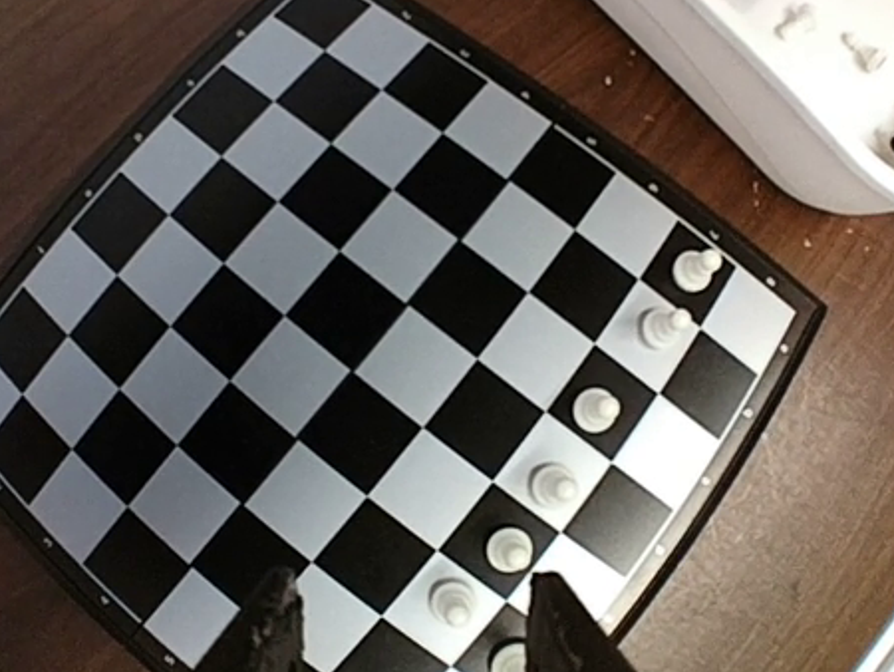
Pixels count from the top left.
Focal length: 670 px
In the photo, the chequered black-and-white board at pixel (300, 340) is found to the left of the gripper.
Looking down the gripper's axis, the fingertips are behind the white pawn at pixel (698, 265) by 149 mm.
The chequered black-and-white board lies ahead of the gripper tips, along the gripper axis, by 143 mm.
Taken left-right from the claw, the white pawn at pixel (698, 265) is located 105 mm right.
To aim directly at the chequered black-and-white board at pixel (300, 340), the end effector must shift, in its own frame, down.
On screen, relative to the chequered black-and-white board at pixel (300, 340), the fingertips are lower.
